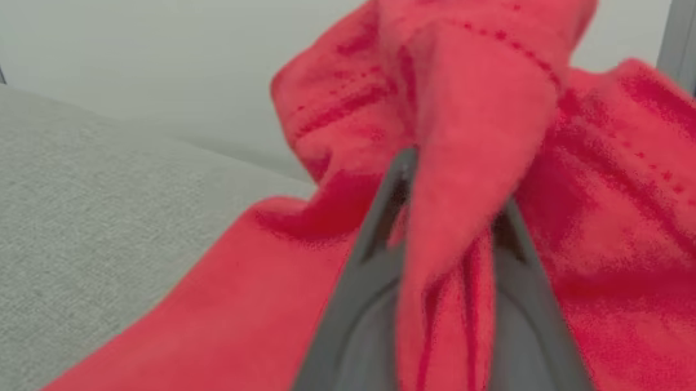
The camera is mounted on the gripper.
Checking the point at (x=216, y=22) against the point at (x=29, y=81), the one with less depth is the point at (x=216, y=22).
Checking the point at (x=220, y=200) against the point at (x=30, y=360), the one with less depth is the point at (x=30, y=360).
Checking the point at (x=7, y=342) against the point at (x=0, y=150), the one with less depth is the point at (x=7, y=342).
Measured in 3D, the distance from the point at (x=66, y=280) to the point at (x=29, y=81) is 81.8 centimeters.
